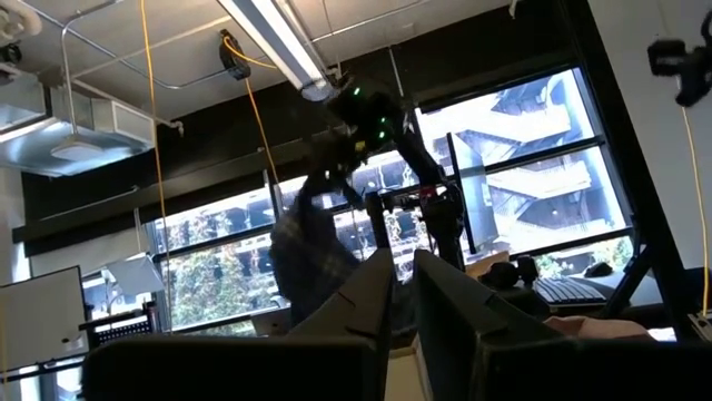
measured depth of the spot at (x=503, y=267)	102 centimeters
the spot at (x=296, y=178) depth value	331 centimeters
farther item, the spot at (x=73, y=211) vs the spot at (x=619, y=335)	The spot at (x=73, y=211)
point-to-point distance the spot at (x=619, y=335)–the spot at (x=338, y=62)	316 centimeters
depth at the spot at (x=75, y=271)	330 centimeters
